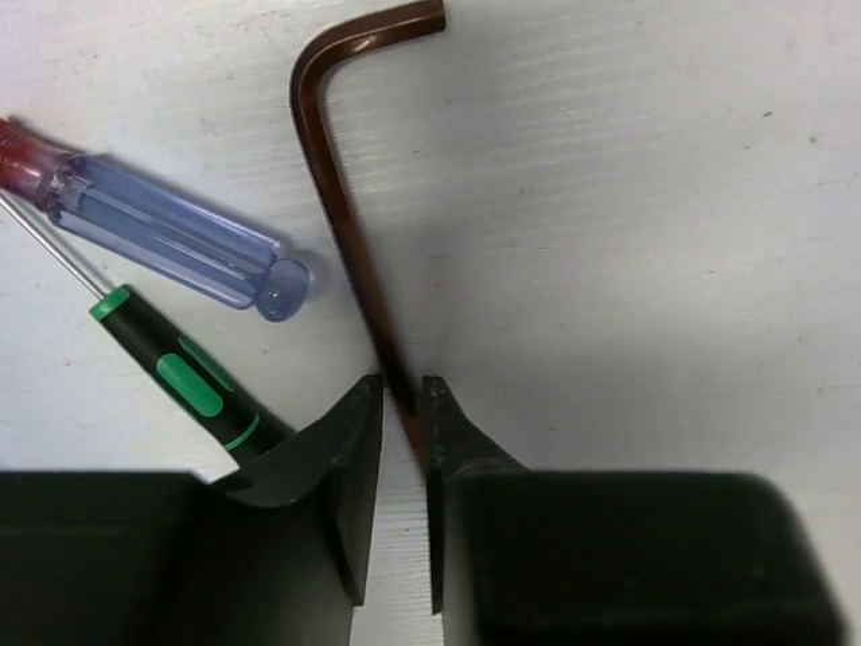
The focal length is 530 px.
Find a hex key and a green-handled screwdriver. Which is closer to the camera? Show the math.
Hex key: at (369, 32), depth ≈ 10.1 cm
Green-handled screwdriver: at (246, 429), depth ≈ 14.7 cm
Depths: 10.1 < 14.7
Answer: hex key
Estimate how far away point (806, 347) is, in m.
0.141
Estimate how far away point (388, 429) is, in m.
0.159
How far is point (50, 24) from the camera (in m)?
0.103
